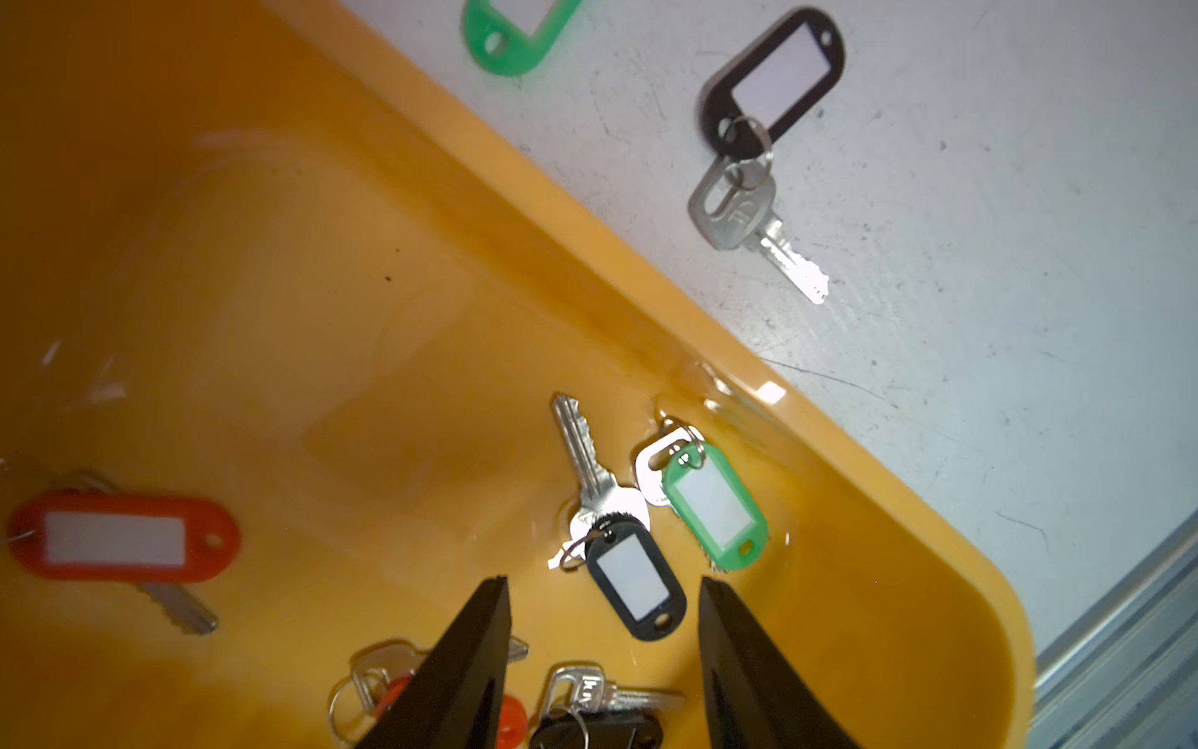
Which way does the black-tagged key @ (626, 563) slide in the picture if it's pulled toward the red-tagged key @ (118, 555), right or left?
left
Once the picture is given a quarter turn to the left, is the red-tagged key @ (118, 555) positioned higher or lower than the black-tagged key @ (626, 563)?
lower
